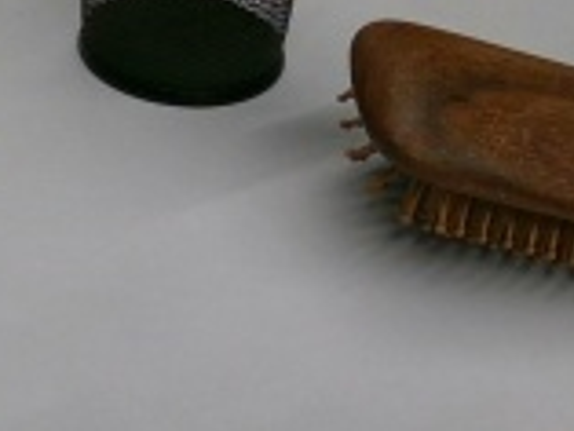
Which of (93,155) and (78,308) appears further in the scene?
(93,155)

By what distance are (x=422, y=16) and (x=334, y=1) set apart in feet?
0.137

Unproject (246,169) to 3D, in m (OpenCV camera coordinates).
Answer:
(-0.015, -0.015, 0.278)

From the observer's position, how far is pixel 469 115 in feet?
0.768

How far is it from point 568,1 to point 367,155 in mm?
216

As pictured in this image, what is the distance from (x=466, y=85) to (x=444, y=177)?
2.8cm

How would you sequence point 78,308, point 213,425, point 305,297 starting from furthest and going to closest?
1. point 305,297
2. point 78,308
3. point 213,425

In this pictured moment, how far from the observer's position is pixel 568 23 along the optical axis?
415 millimetres

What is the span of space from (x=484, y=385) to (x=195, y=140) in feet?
0.427

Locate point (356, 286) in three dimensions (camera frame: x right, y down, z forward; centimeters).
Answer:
(2.0, 2.2, 24.3)

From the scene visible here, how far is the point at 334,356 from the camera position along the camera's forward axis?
0.219 metres

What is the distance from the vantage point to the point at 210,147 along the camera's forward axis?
283 mm

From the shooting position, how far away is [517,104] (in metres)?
0.243

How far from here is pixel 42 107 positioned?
28.4 centimetres

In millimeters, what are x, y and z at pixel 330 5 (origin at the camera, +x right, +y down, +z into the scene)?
(19, -97, 386)

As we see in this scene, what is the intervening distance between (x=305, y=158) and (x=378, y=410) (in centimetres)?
10.9

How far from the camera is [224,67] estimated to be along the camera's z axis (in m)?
0.299

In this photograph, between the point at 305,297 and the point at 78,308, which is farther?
the point at 305,297

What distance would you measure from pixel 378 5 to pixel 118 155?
0.176 m

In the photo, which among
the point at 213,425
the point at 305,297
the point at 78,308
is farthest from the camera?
the point at 305,297

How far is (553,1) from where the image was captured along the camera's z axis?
1.417 feet

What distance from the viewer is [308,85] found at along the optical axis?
32.8 cm
